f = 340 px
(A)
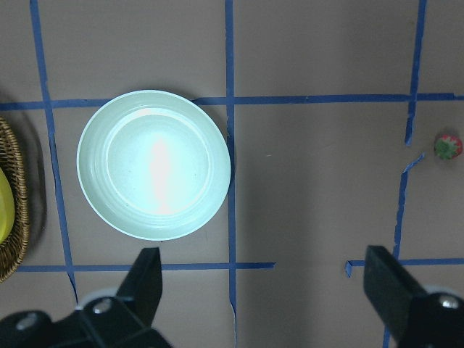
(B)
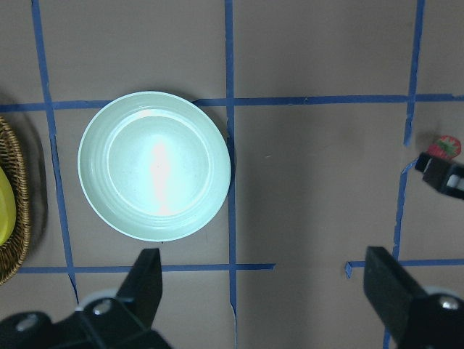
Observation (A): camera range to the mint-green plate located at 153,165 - 0.45 m
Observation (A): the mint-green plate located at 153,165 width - 0.20 m
